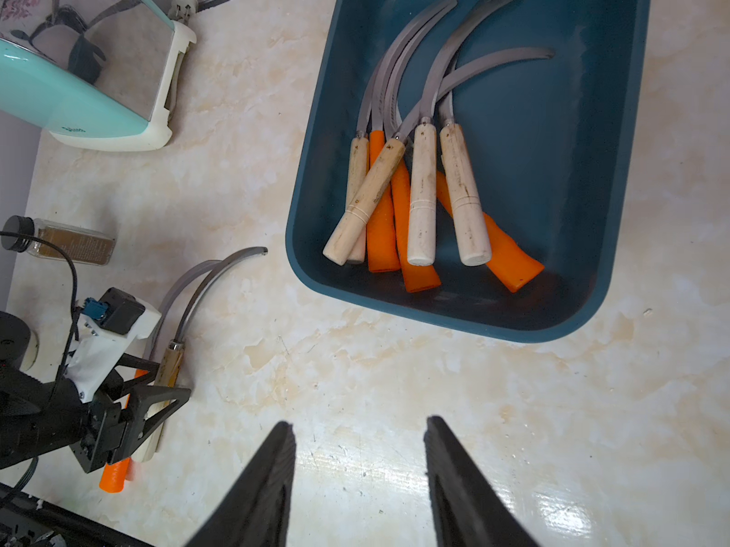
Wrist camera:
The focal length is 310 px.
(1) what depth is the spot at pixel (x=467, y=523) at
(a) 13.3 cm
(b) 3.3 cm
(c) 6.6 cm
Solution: (c) 6.6 cm
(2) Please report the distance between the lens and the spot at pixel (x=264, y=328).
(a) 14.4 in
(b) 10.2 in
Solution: (a) 14.4 in
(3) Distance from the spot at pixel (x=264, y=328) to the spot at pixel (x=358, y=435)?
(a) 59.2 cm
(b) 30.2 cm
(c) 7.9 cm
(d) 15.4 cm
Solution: (d) 15.4 cm
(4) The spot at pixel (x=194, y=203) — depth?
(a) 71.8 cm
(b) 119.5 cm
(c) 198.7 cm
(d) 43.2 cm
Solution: (d) 43.2 cm
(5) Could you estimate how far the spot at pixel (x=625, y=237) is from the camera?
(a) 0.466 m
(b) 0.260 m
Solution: (b) 0.260 m
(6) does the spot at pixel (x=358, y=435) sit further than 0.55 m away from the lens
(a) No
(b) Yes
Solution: (a) No
